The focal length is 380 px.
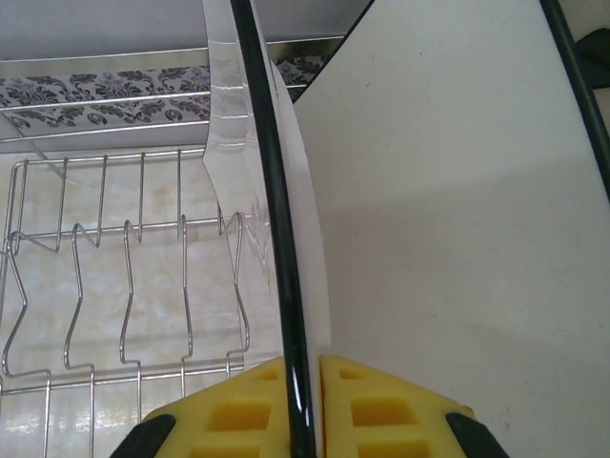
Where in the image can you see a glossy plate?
[400,286]

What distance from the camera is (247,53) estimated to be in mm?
72

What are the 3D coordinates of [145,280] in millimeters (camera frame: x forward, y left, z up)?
(299, 128, -38)

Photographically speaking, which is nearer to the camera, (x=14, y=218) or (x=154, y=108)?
(x=154, y=108)

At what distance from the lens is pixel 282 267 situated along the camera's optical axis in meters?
0.064

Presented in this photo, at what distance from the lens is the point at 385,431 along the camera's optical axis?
0.195 ft

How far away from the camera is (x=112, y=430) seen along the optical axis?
26.9 centimetres

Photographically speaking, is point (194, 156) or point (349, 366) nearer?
point (349, 366)

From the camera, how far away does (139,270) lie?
0.301 metres

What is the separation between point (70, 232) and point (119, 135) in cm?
9.0

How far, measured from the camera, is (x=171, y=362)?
282mm

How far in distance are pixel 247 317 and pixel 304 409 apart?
0.786 feet

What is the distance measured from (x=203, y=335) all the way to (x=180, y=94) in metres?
0.179

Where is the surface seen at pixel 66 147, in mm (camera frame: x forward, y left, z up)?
(319, 205, 74)

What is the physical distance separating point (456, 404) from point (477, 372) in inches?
3.47

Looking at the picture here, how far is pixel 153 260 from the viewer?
0.303 m

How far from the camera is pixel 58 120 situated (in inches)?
11.30
